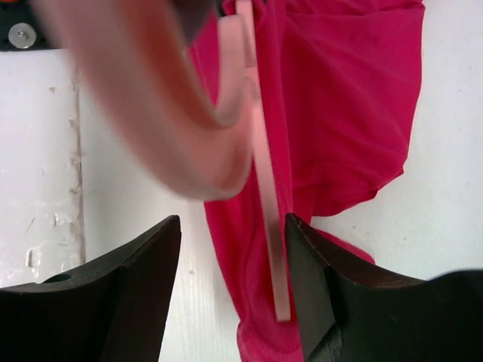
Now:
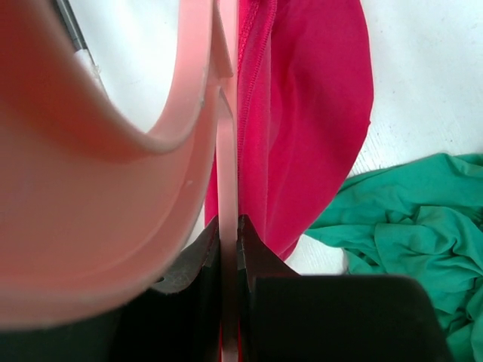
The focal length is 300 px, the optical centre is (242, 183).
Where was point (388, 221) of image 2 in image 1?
out of view
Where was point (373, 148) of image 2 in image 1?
hidden
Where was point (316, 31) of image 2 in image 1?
[354, 150]
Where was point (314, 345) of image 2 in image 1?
on the gripper
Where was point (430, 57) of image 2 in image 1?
[447, 216]
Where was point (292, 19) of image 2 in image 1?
[335, 128]
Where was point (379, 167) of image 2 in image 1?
hidden
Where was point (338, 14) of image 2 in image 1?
[380, 141]
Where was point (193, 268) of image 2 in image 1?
on the gripper
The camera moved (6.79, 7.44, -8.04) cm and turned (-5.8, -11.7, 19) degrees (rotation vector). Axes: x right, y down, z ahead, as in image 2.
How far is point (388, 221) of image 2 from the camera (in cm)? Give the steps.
Same point in image 1: out of view, so can't triangulate
Depth ~ 38.4 cm
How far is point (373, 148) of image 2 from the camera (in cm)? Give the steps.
Same point in image 1: hidden, so can't triangulate
Depth ~ 39.1 cm
